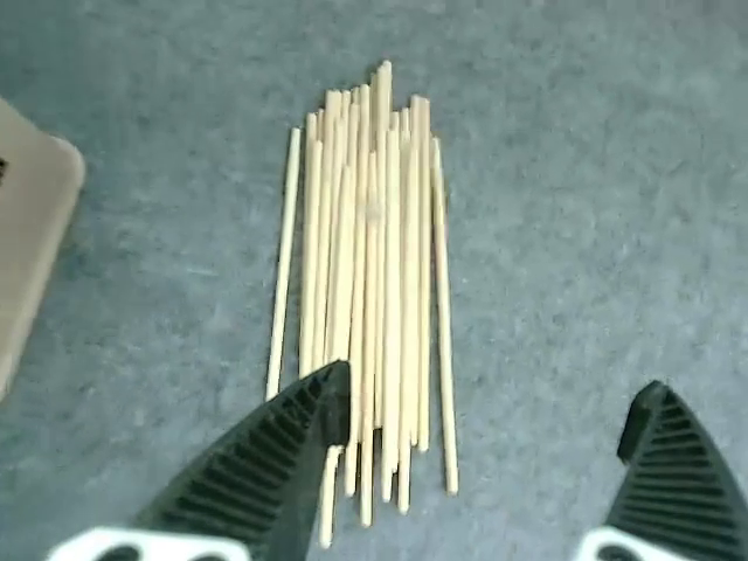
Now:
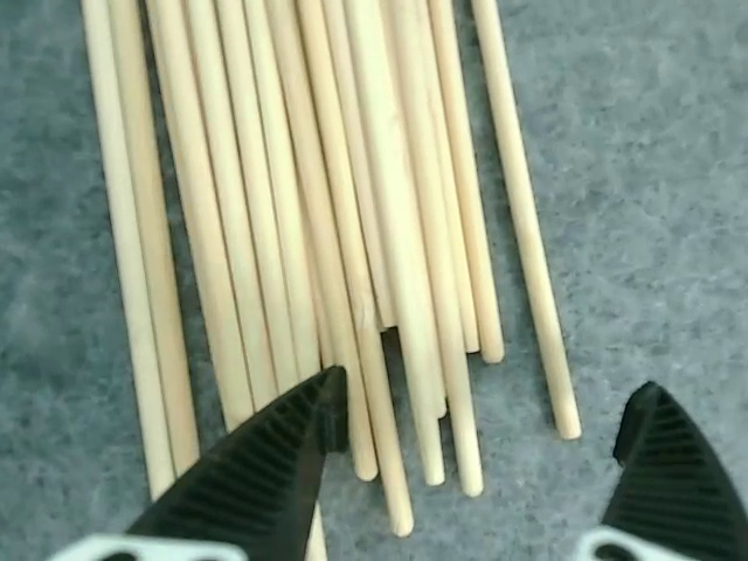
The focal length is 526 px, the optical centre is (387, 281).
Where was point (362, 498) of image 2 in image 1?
[350, 505]
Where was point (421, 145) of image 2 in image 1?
[406, 345]
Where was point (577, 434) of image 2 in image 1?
[456, 493]
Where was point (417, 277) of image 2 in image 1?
[394, 404]
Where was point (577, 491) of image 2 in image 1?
[452, 521]
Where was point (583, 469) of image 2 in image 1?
[457, 511]
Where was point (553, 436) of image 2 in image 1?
[444, 493]
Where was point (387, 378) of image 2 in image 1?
[372, 448]
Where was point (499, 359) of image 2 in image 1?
[425, 449]
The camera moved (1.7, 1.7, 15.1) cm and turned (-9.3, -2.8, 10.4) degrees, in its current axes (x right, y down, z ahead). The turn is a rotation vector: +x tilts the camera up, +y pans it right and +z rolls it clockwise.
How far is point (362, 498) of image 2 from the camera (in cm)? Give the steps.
Match in image 1: (350, 505)
Lens distortion: small
With the camera's turn undone = (350, 505) rotated by (9.3, 2.8, -10.4) degrees = (408, 411)
Disparity in y = 411 - 498 = -87 px
Pixels from centre = 411 - 281 = 130 px
Depth = (focal length * move down - pixels from centre * move ahead) / disparity = (526 * 1.7 - 130 * 15.1) / (-87) = (894.2 - 1963) / (-87) = -1068.8 / (-87) = 12.3 cm
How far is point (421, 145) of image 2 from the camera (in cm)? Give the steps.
Match in image 1: (406, 345)
Lens distortion: small
With the camera's turn undone = (406, 345) rotated by (9.3, 2.8, -10.4) degrees = (435, 253)
Disparity in y = 253 - 145 = 108 px
Pixels from centre = 253 - 281 = -28 px
Depth = (focal length * move down - pixels from centre * move ahead) / disparity = (526 * 1.7 - (-28) * 15.1) / 108 = (894.2 - (-422.8)) / 108 = 1317 / 108 = 12.2 cm
